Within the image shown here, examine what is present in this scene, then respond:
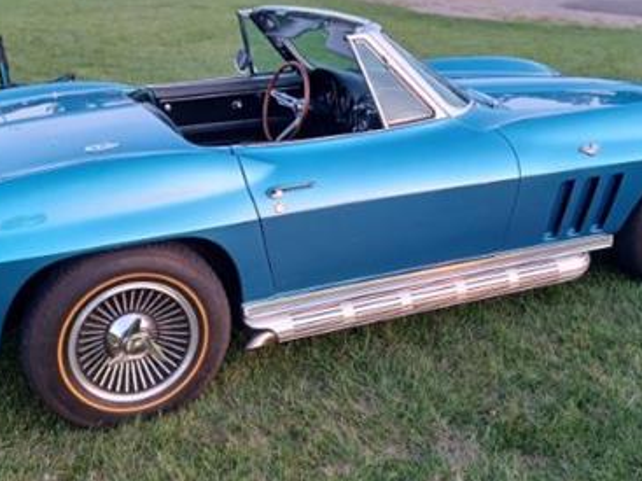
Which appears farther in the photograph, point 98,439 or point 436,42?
point 436,42

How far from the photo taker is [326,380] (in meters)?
2.93

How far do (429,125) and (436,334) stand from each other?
34.5 inches

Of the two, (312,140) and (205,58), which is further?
(205,58)

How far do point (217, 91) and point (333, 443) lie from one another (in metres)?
1.92

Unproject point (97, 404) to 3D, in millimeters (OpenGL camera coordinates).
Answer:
(-759, -557, -2569)

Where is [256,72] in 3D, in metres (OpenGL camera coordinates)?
(-0.33, 0.86, -3.91)

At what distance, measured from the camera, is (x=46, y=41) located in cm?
961

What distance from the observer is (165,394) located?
8.78ft

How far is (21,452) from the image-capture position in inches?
97.9

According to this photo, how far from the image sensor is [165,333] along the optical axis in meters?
2.63

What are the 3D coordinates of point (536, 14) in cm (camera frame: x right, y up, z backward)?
(369, 389, -1338)

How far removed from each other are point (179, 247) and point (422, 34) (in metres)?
8.81

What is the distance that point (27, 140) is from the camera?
2.77 meters

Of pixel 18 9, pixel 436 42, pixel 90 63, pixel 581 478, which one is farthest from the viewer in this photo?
pixel 18 9

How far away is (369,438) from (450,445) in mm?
268

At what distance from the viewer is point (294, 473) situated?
8.00 ft

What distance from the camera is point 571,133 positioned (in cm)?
321

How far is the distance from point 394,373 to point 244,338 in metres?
0.65

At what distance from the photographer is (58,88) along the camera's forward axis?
11.5ft

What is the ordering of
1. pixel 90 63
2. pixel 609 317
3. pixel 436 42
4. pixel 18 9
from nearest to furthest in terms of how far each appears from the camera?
pixel 609 317
pixel 90 63
pixel 436 42
pixel 18 9

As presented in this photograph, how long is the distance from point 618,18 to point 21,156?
1266 centimetres
